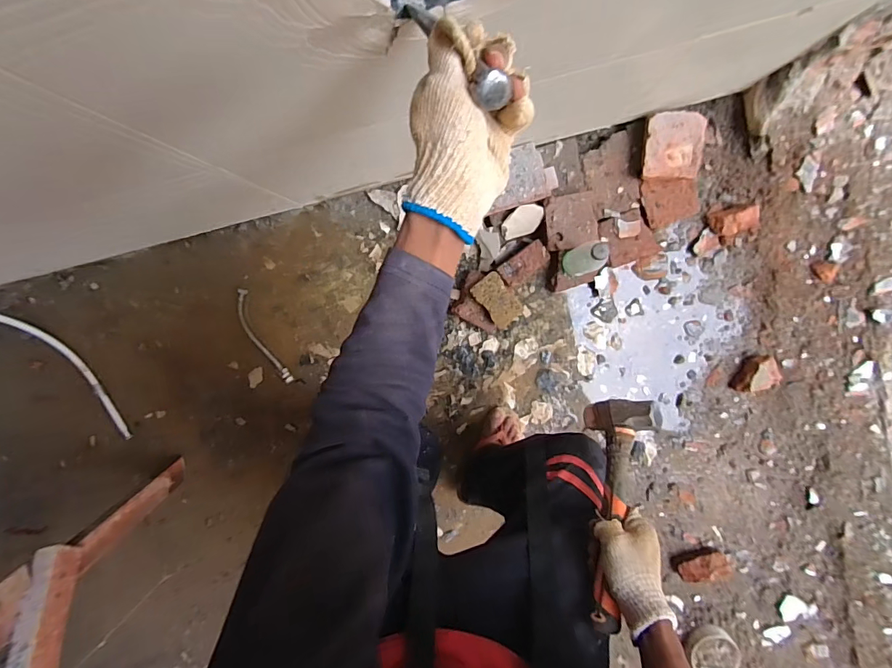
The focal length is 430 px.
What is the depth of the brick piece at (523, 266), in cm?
91.2
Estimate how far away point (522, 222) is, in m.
0.896
